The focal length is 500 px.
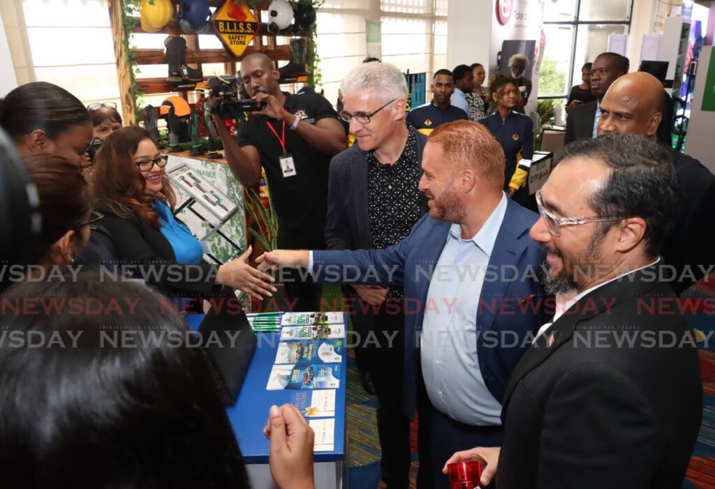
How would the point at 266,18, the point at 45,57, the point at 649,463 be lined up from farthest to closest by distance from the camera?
the point at 266,18 → the point at 45,57 → the point at 649,463

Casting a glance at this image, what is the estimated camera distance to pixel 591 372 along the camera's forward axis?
3.00ft

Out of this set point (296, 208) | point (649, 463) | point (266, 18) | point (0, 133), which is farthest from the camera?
point (266, 18)

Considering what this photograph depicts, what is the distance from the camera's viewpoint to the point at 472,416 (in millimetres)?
1683

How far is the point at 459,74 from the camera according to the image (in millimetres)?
6734

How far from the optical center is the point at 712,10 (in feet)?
35.0

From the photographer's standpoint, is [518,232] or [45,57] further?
[45,57]

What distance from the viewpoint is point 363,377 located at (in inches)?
132

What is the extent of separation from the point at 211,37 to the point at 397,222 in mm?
3838

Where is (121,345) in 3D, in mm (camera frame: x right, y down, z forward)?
(-269, 115, 568)

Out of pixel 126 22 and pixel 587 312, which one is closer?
pixel 587 312

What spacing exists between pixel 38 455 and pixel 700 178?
8.90 ft

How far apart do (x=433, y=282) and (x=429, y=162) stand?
0.42m

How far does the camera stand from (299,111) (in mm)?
3170

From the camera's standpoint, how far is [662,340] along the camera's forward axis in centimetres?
96

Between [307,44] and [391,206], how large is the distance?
14.6ft

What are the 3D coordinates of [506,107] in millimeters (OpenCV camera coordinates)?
(1338, -1235, 4488)

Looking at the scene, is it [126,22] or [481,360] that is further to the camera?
[126,22]

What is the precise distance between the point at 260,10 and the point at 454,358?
16.7ft

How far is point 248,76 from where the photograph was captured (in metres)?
3.20

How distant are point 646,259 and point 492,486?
43.0 inches

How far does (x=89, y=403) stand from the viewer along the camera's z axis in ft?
1.76

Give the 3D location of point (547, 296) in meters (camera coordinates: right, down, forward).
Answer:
(0.62, 0.17, 1.63)
